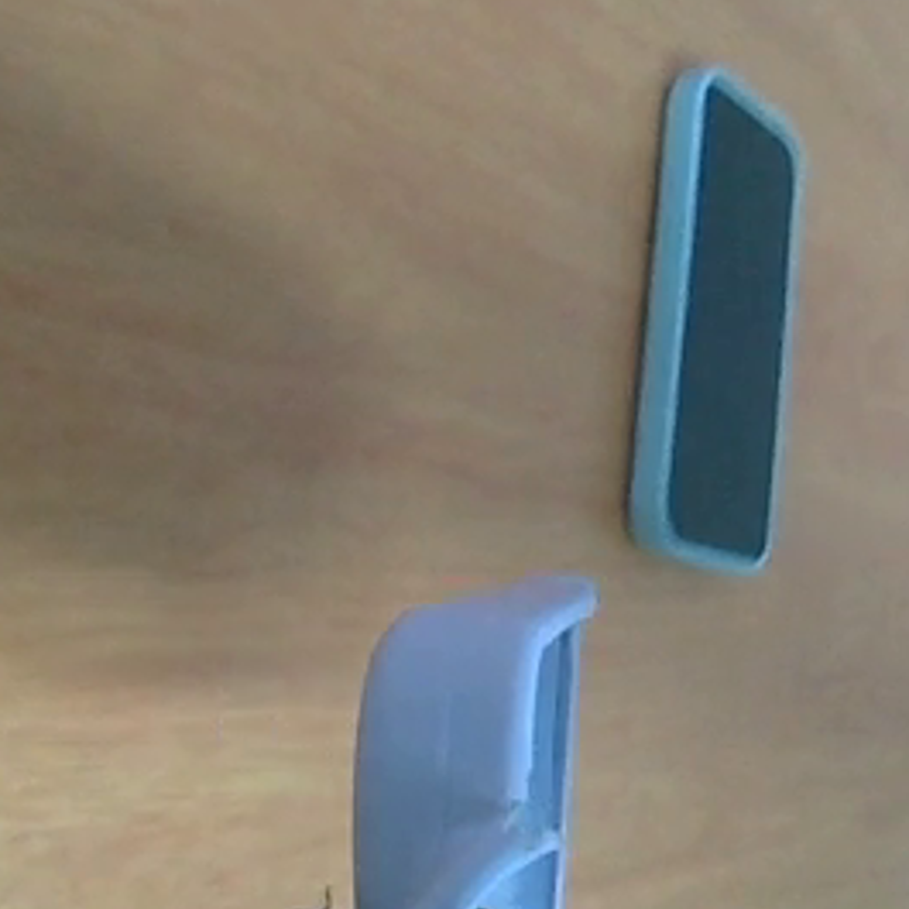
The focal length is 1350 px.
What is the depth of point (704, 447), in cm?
41.4
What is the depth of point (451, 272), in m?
0.334
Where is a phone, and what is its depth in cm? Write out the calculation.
Pixel: (725, 197)
Edge pixels: (698, 565), (741, 87)
Apparent size = sqrt((741 - 698)**2 + (565 - 87)**2) = 480 px
Real size ~ 15.3 cm
Depth = focal length * real size / apparent size = 1350 * 15.3 / 480 = 43.0 cm
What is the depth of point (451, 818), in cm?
9.6
